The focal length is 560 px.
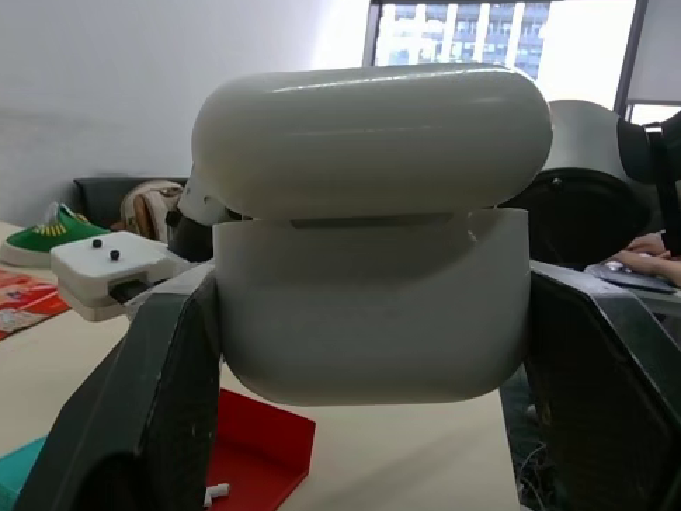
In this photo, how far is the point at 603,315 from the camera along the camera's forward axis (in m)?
0.074

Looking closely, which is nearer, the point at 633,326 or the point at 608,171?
the point at 633,326

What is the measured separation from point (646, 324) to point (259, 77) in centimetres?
6.1

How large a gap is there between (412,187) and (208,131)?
29mm

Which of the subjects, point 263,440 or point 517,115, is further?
point 263,440

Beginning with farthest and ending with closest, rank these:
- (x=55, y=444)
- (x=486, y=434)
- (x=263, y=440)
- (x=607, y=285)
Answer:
(x=486, y=434) → (x=263, y=440) → (x=607, y=285) → (x=55, y=444)

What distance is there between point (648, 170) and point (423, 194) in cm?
25.0

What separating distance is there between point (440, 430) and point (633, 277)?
1.000 m

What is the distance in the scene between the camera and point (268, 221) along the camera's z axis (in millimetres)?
84

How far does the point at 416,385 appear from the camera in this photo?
0.284ft

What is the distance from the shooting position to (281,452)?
0.344 m

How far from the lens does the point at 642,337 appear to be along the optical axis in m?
0.069

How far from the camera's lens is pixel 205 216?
0.335 metres

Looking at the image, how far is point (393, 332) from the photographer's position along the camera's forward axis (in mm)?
86

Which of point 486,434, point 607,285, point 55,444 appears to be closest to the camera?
point 55,444

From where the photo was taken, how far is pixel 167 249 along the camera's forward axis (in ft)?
1.082

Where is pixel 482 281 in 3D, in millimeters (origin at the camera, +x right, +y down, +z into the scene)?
(21, 4, 86)

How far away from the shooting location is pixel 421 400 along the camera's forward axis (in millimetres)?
90

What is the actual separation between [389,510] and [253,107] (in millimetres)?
298

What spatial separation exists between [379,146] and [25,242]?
2.440ft

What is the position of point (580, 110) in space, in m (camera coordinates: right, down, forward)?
(0.123, -0.075, 0.287)

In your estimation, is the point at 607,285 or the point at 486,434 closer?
the point at 607,285

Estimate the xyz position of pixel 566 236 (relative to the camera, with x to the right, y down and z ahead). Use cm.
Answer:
(11.4, -1.0, 28.5)
